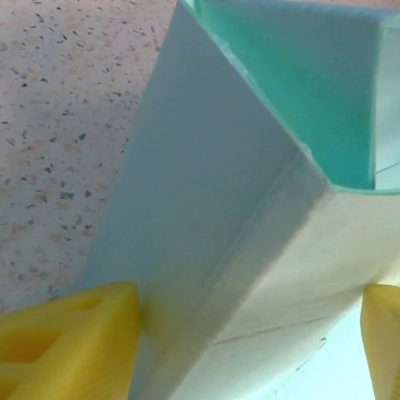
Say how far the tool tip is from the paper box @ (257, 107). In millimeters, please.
50
